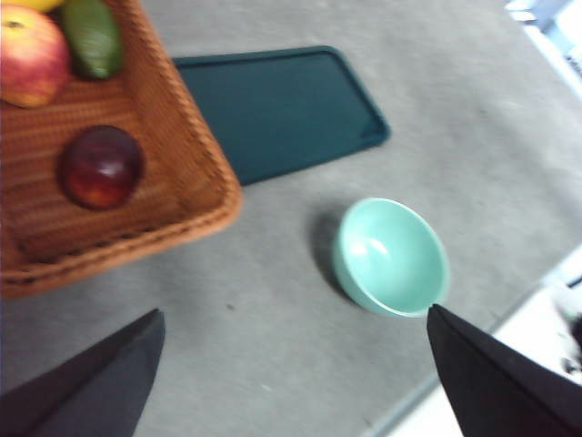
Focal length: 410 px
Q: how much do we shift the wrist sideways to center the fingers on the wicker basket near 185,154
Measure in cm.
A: 10.1 left
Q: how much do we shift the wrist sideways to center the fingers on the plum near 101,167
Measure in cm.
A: 14.5 left
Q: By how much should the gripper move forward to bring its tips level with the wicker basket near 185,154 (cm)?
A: 26.0
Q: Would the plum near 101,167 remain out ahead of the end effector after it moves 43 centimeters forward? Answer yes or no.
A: No
